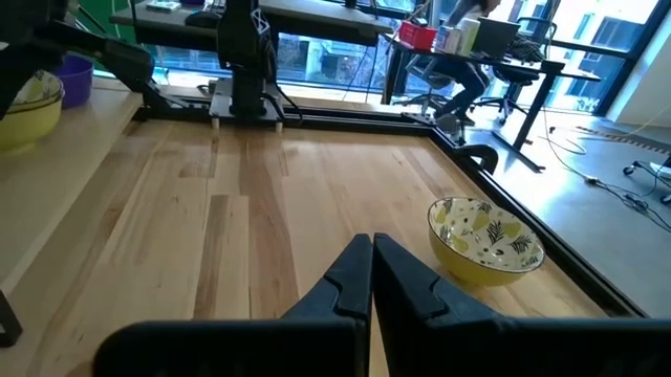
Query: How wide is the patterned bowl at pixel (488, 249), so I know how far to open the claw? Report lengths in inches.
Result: 4.6
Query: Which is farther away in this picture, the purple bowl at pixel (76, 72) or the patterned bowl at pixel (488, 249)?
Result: purple bowl
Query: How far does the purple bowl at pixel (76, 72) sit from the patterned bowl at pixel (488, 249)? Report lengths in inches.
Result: 22.7
